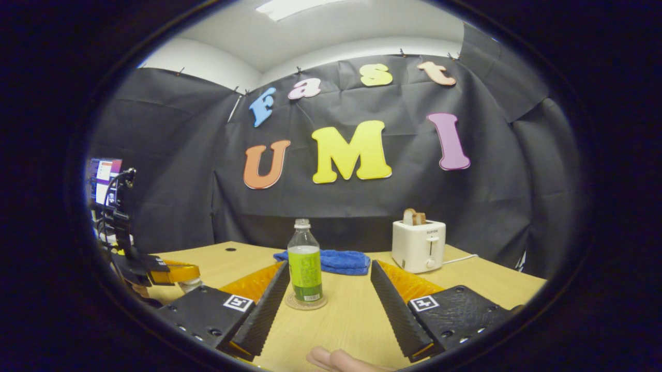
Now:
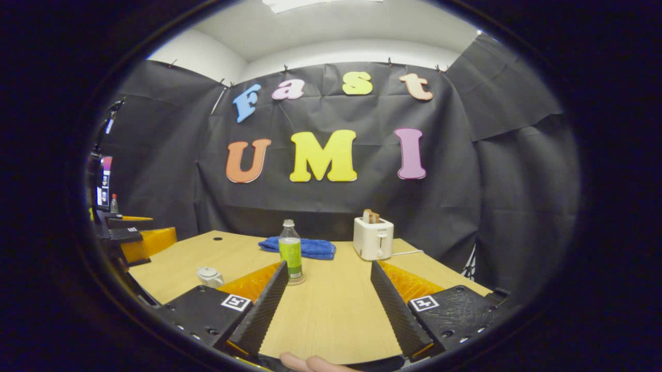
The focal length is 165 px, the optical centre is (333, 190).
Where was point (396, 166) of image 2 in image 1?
[436, 155]
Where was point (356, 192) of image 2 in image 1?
[392, 191]
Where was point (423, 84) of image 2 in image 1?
[442, 71]
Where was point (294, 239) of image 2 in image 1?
[310, 248]
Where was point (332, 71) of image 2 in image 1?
[347, 66]
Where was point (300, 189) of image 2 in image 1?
[326, 191]
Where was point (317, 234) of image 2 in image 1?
[347, 244]
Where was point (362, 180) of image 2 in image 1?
[398, 175]
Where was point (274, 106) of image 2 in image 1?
[292, 106]
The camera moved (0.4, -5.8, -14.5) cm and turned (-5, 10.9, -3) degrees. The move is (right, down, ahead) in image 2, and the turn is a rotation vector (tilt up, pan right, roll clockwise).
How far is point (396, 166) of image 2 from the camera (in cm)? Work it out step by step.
Match in image 1: (436, 155)
Lens distortion: too large to triangulate
Depth by eye ≈ 77.1 cm
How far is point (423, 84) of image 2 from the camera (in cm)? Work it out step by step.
Match in image 1: (442, 71)
Lens distortion: too large to triangulate
Depth by eye ≈ 78.1 cm
